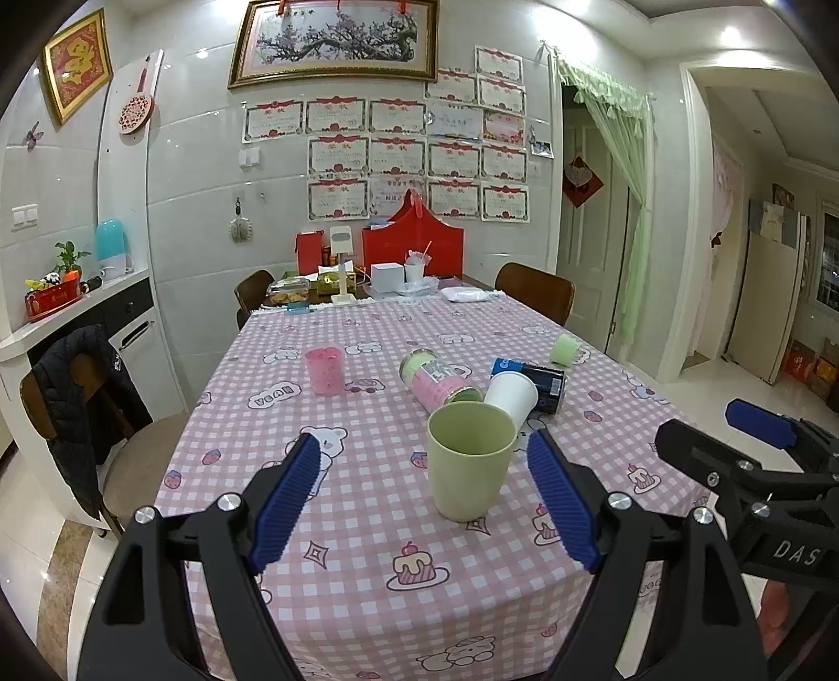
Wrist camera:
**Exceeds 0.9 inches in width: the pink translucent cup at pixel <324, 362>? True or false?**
True.

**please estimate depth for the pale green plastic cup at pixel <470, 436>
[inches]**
~12.5 inches.

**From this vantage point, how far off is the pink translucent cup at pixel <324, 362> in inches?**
~18.4 inches.

